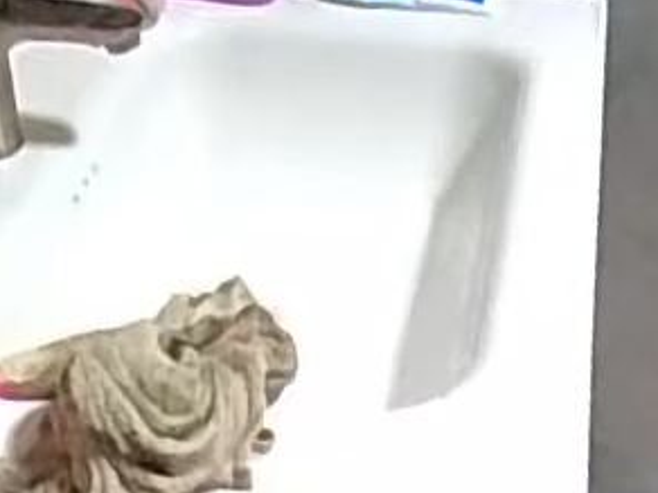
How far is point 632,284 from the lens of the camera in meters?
1.172

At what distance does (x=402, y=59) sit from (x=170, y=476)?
572 millimetres

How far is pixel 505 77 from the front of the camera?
3.615 feet

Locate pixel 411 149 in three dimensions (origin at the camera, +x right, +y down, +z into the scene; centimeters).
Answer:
(7.1, -8.4, 116.0)

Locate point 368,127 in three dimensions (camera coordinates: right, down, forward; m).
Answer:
(0.034, -0.102, 1.145)

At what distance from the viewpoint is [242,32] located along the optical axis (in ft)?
3.521

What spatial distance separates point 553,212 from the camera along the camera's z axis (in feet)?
3.267

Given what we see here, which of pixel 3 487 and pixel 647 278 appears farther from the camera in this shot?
pixel 647 278

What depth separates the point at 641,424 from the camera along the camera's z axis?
131.0cm

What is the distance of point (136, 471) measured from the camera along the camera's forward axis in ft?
1.938

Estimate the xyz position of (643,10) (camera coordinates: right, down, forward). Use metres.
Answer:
(0.254, -0.191, 1.080)

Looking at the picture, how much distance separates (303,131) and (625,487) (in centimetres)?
51.5

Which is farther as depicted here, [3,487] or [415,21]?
[415,21]

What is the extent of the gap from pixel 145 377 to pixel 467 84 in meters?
0.587

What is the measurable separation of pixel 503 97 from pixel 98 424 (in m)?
0.621

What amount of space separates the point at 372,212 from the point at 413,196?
0.130 feet

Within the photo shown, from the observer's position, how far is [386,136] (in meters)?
1.149

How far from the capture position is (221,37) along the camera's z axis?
107.0cm

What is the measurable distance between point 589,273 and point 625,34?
260 millimetres

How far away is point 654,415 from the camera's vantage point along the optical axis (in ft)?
4.272
